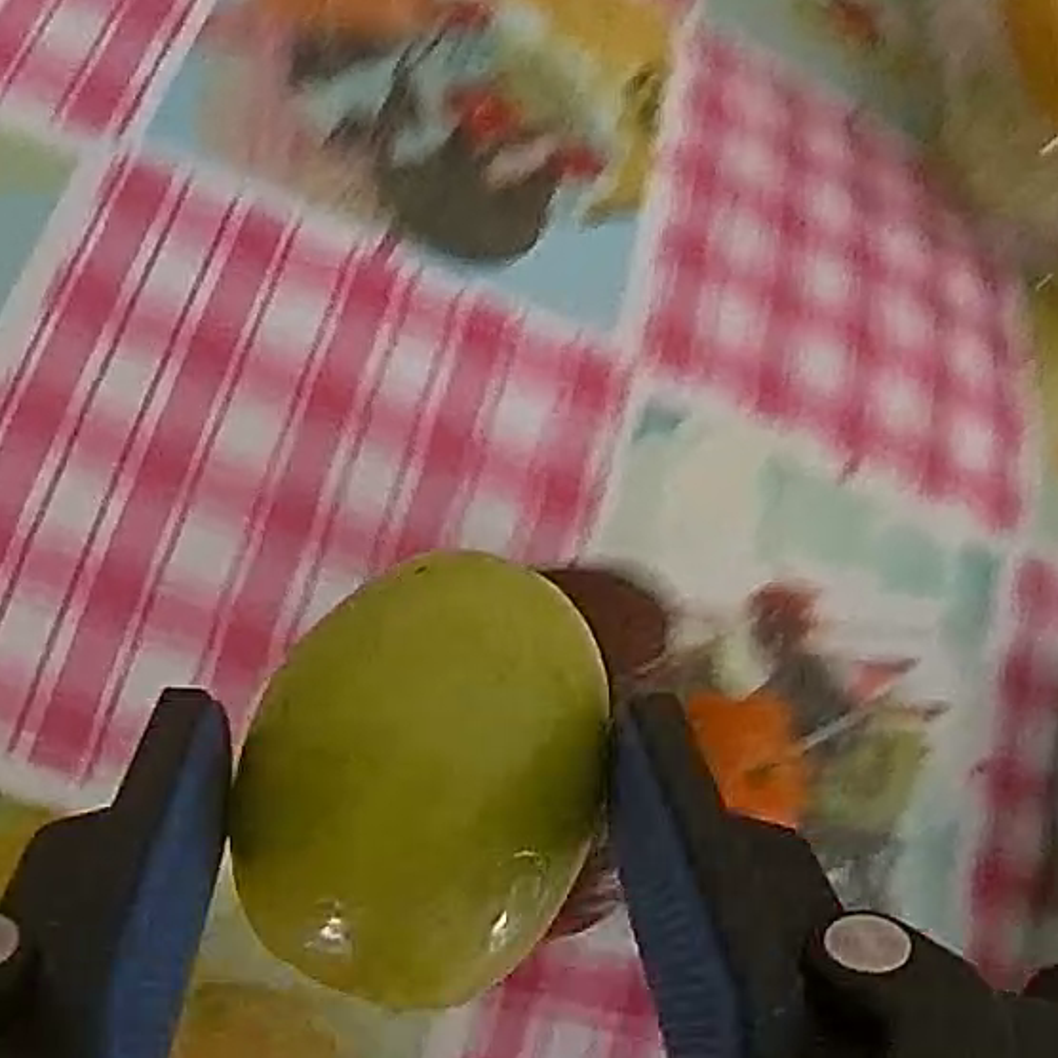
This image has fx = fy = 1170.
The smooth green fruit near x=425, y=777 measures 3.6 cm across.
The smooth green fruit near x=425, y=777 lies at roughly 10.4 cm from the camera.
